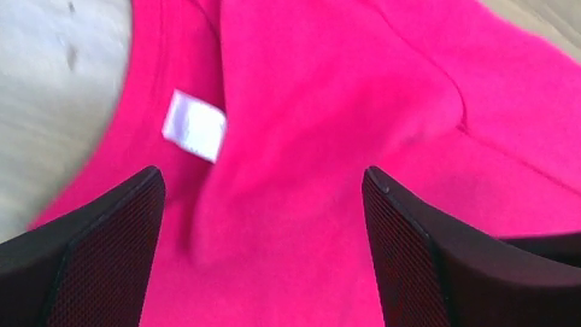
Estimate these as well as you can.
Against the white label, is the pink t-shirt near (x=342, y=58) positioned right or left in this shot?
Right
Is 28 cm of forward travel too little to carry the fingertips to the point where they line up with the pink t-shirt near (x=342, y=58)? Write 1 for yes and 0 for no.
0
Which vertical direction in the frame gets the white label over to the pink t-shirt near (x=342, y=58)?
Up
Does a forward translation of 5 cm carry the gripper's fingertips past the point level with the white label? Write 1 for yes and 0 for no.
0
